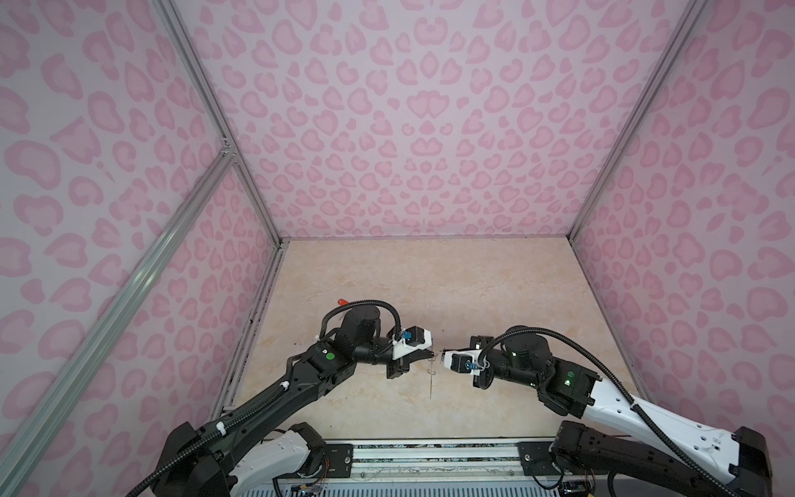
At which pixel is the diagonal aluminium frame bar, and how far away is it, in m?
(225, 158), 0.900 m
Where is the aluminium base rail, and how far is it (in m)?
(481, 460), 0.759 m
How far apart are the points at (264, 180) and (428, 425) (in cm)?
92.4
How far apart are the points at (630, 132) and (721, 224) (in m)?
0.369
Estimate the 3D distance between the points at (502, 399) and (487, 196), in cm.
67.2
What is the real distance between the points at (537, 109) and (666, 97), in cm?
31.3
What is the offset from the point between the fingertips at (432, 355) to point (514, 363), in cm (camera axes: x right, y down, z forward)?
13.9, -2.8, -14.3
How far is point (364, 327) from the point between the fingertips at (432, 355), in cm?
20.5
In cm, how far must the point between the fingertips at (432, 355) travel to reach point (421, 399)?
21.9
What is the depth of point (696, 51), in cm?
72.3
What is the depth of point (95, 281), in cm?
55.8
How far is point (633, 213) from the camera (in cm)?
94.8
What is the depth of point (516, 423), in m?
0.808
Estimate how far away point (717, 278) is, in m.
0.701
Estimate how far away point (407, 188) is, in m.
1.093
